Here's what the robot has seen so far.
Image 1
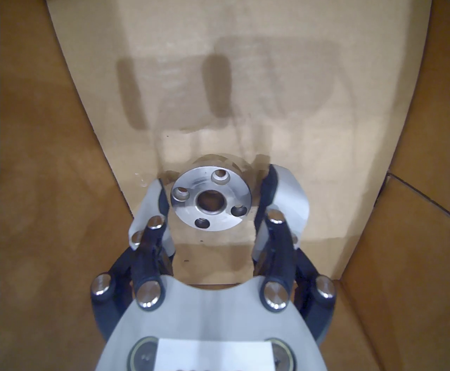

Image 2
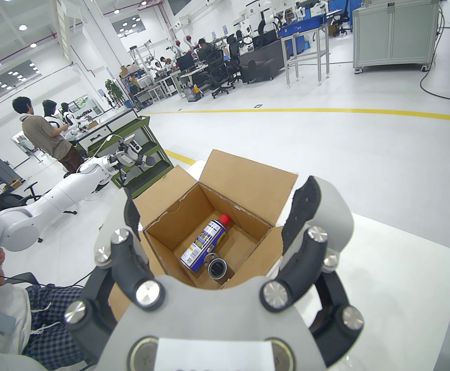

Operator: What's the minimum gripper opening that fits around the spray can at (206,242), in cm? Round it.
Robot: Around 6 centimetres across.
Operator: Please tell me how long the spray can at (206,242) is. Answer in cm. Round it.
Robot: It's 19 centimetres long.
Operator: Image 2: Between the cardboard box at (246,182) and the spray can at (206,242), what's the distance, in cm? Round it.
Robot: approx 22 centimetres
